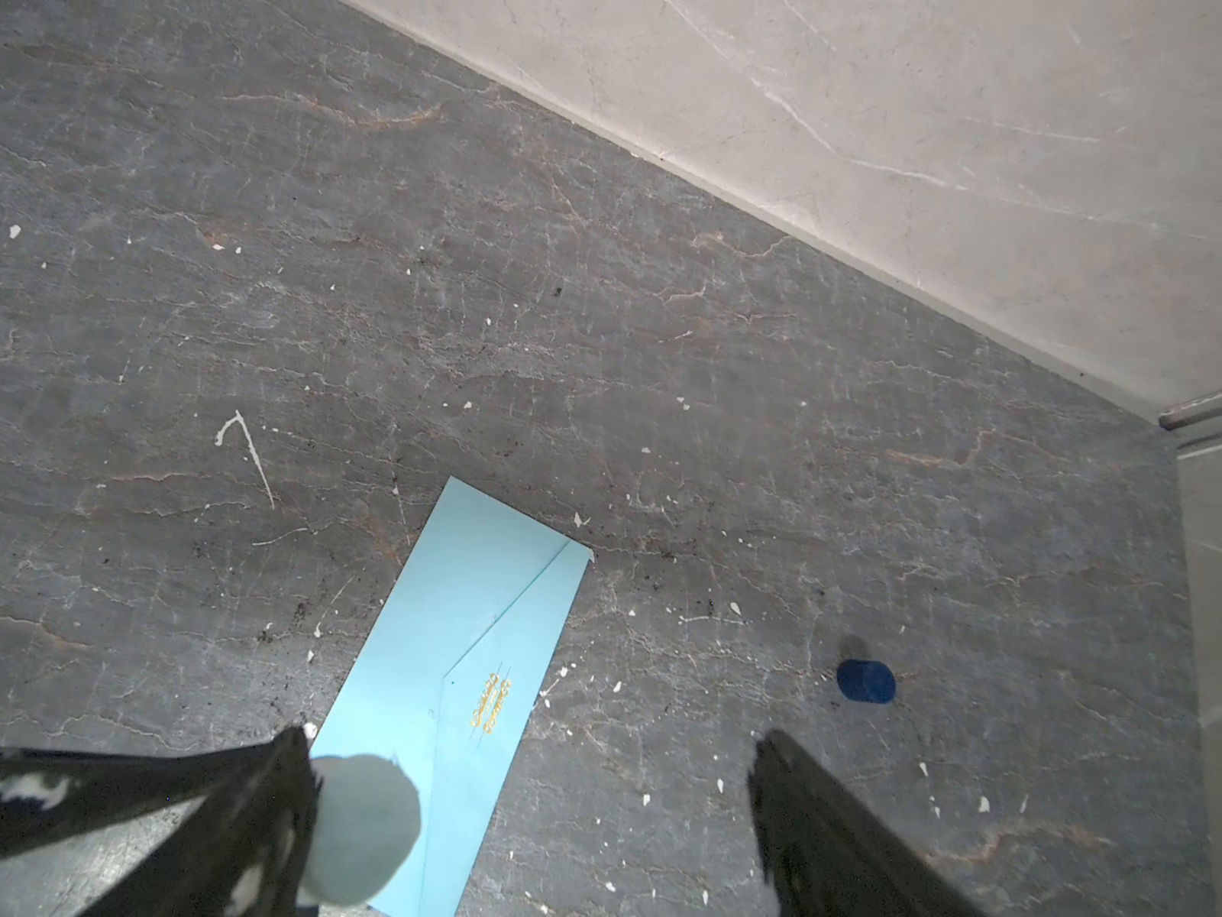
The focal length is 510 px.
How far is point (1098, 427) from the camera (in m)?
0.48
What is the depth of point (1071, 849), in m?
0.35
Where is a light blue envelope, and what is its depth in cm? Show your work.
Position in the image: (438, 695)
Edge pixels: (351, 670), (521, 735)
Apparent size = √((521 - 351)² + (735 - 670)²) = 182 px
Actual size ≈ 10.9 cm
Distance from the camera = focal length · actual size / apparent size = 510 · 10.9 / 182 = 30.5 cm
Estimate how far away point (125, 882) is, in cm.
6.3
